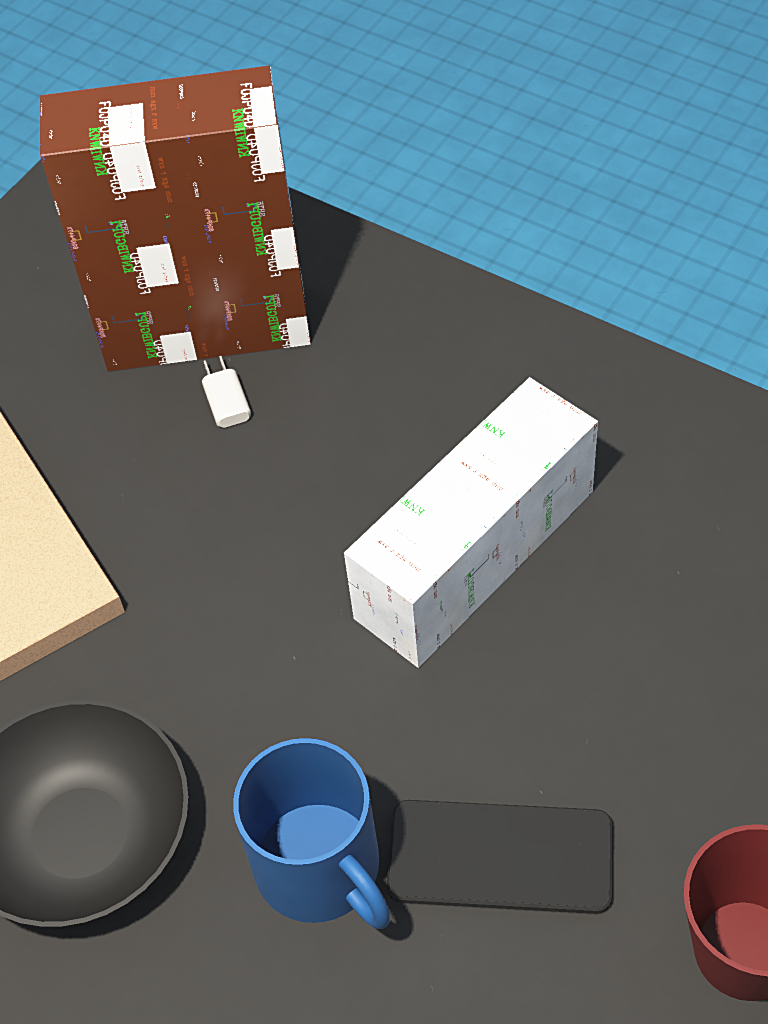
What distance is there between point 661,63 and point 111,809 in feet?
5.45

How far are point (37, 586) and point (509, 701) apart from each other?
0.34 metres

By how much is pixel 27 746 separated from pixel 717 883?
17.83 inches

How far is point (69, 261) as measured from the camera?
4.514 feet

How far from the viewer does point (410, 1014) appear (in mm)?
1007

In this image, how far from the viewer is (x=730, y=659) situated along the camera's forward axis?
1130 millimetres

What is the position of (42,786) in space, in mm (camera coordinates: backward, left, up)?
(-1102, 226, -182)

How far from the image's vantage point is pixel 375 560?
1.09 metres

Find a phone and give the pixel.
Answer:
(501, 856)

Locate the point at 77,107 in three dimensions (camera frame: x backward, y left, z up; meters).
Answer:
(-1.140, 0.210, 0.278)

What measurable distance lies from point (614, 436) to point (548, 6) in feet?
4.68

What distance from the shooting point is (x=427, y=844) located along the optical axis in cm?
106.0

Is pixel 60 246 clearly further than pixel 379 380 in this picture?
Yes

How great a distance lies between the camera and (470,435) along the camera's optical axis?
1.14m

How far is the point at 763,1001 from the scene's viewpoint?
99.9 cm

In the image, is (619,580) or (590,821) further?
(619,580)

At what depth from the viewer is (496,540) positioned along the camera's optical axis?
1121 millimetres

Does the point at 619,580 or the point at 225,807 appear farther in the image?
the point at 619,580

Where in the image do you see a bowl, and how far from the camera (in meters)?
[84, 811], 1.091 meters
